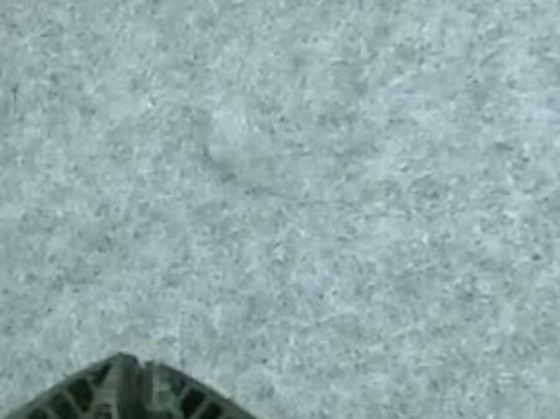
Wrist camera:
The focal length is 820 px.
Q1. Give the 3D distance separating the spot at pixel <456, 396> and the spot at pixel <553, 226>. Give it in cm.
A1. 4.8 centimetres.

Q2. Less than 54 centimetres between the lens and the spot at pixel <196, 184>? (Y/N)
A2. Y.

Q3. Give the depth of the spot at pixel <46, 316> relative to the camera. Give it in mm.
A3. 211 millimetres.

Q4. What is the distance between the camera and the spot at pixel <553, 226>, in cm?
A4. 20.7 centimetres.

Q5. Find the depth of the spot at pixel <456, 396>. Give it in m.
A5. 0.196 metres.

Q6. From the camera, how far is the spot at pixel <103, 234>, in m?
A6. 0.219 metres.

